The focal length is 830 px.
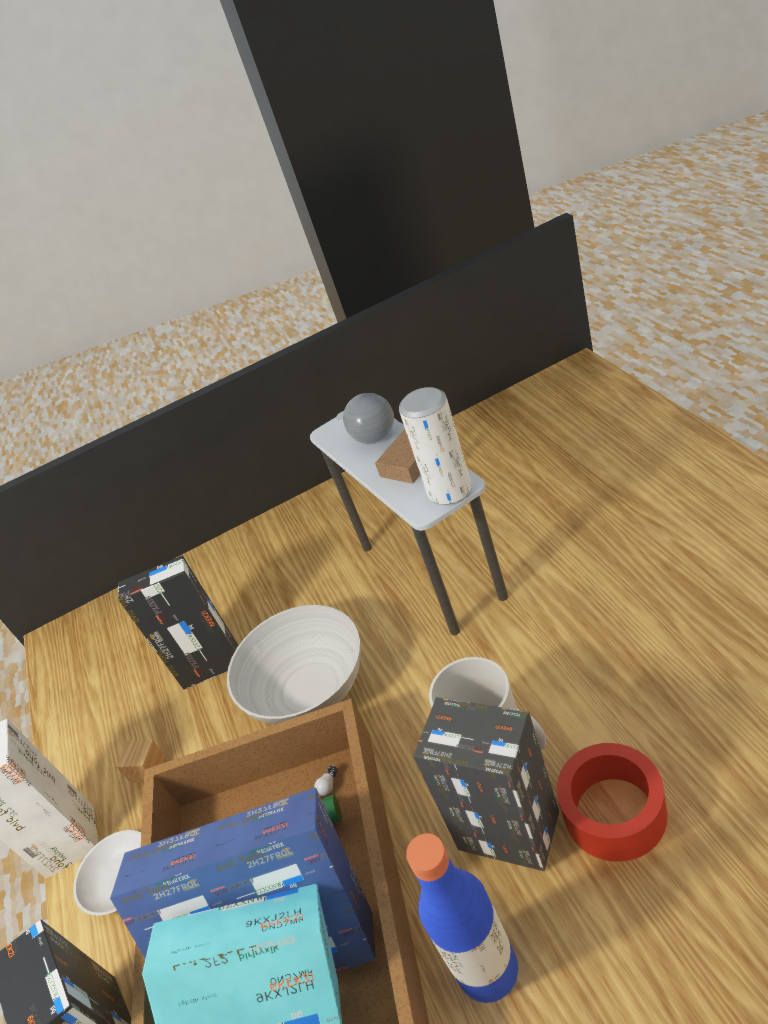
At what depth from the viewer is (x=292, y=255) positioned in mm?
3770

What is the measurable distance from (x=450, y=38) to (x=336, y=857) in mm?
1421

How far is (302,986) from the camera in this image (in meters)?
0.71

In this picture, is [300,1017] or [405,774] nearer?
[300,1017]

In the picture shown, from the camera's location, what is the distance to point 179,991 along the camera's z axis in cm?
69.5

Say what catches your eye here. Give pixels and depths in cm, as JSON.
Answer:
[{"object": "bulb", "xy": [326, 781], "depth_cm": 96.5}]

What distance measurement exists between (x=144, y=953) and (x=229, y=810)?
229mm

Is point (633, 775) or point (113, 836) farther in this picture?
point (113, 836)

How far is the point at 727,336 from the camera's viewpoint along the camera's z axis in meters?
2.53

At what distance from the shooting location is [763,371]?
2.36m

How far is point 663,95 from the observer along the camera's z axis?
3582 mm

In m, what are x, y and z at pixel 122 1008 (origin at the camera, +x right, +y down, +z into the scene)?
(-0.264, 0.502, 0.843)

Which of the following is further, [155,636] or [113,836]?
[155,636]

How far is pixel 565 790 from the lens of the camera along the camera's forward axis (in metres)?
0.84

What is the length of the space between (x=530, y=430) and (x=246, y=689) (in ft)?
2.07

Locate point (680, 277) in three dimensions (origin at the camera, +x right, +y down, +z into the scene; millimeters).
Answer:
(1017, -804, 2860)

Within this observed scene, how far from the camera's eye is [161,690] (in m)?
1.18

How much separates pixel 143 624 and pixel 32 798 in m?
0.25
